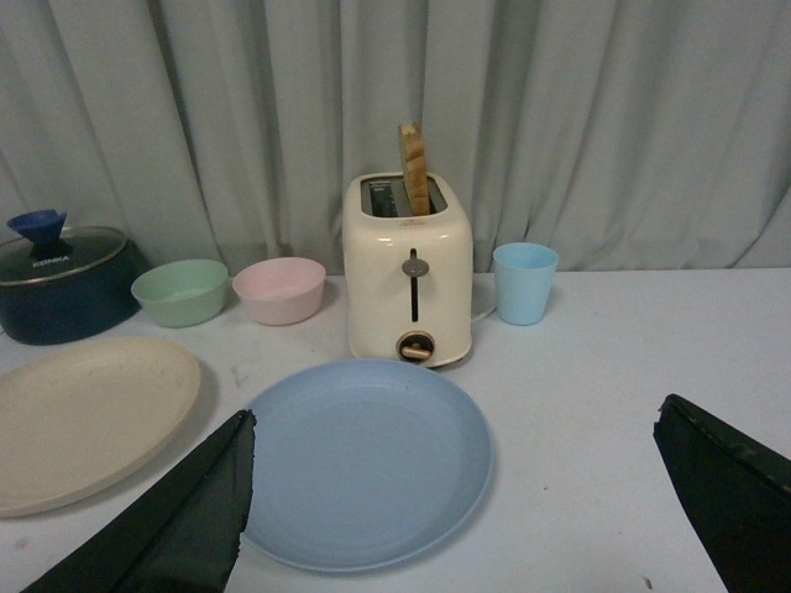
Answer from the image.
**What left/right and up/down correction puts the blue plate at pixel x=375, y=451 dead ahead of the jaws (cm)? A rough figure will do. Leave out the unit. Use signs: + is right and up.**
(-3, -26)

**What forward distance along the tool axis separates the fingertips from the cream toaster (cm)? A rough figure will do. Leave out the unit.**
33

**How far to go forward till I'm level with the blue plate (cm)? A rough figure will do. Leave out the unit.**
23

